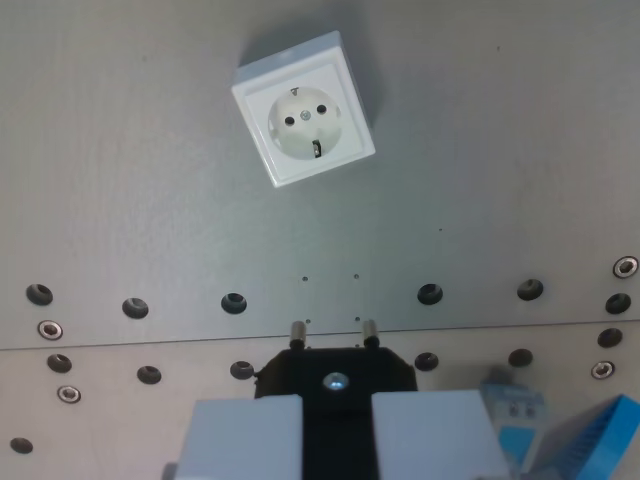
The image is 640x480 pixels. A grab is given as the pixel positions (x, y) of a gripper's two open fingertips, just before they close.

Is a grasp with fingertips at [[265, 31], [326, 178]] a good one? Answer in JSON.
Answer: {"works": true}

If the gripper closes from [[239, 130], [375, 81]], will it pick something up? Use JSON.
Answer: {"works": true}

